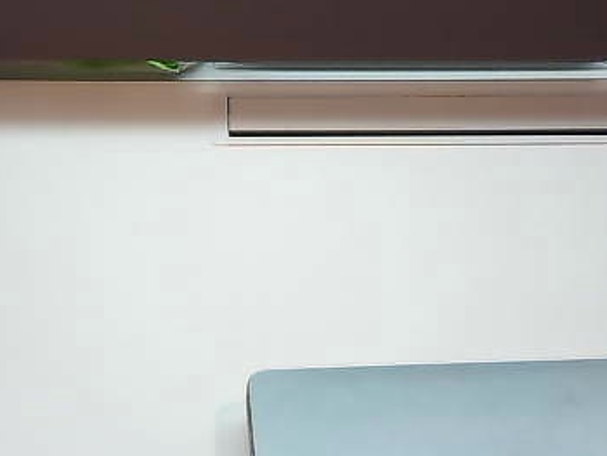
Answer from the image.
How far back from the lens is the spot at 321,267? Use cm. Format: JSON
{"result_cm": 45.3}

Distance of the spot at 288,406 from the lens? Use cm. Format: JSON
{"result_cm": 32.0}

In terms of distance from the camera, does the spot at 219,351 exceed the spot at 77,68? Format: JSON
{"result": false}

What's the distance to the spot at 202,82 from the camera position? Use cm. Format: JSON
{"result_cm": 72.4}

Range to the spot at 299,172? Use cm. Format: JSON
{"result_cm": 56.2}

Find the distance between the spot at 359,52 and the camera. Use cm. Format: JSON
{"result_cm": 73.2}

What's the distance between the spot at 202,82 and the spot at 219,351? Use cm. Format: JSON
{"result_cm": 39.7}

